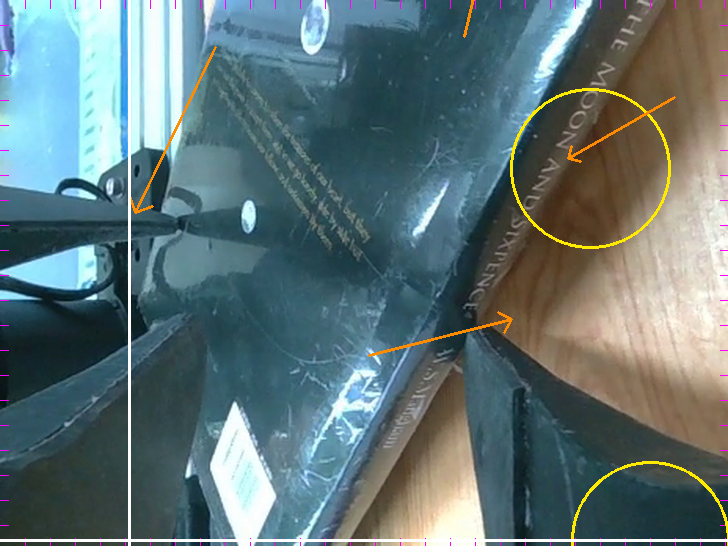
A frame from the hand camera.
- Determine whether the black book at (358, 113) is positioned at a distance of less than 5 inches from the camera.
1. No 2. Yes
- 1
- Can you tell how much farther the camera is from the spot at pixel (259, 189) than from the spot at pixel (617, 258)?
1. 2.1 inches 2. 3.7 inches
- 1
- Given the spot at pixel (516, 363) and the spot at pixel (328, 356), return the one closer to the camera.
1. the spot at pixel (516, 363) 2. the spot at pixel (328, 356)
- 1
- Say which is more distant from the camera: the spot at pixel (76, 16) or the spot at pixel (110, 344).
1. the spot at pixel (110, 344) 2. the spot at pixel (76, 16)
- 2
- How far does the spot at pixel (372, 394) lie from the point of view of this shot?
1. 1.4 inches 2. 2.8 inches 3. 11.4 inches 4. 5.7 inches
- 4
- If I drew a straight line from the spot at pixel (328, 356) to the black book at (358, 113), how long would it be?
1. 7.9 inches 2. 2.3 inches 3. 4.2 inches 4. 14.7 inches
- 2
